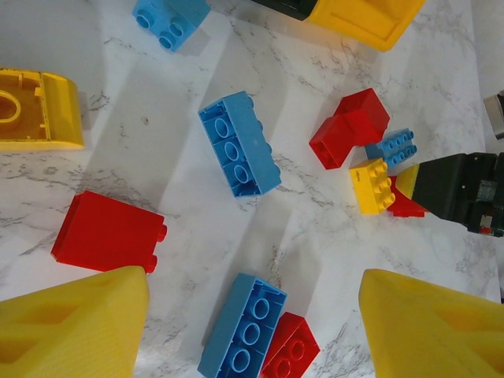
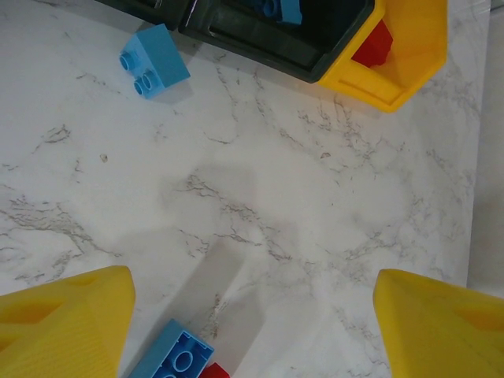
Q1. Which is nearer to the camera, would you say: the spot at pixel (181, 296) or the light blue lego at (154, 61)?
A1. The light blue lego at (154, 61).

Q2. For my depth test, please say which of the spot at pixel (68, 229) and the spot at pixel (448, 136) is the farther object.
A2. The spot at pixel (448, 136).

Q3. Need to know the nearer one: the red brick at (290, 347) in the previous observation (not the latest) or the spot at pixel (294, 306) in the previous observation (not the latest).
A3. The red brick at (290, 347) in the previous observation (not the latest).

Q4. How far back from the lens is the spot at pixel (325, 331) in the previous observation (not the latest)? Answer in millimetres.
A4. Approximately 261 mm.

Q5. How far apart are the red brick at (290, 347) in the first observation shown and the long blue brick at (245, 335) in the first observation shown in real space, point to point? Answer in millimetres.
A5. Approximately 37 mm.

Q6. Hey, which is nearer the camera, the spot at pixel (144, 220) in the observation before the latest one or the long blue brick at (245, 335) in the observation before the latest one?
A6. The spot at pixel (144, 220) in the observation before the latest one.

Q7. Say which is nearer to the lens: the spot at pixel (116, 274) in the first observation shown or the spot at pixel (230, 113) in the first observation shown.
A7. The spot at pixel (116, 274) in the first observation shown.

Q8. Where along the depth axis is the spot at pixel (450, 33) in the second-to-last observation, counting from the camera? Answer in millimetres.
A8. Approximately 495 mm.

